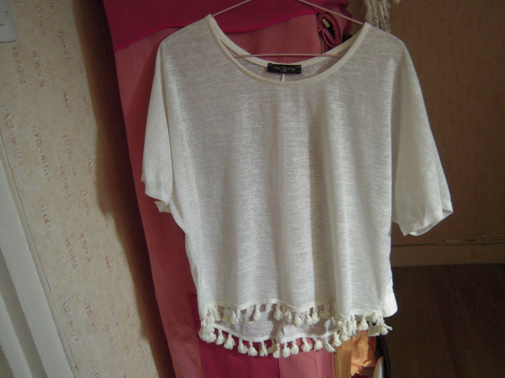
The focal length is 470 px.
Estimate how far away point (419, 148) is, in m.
0.853
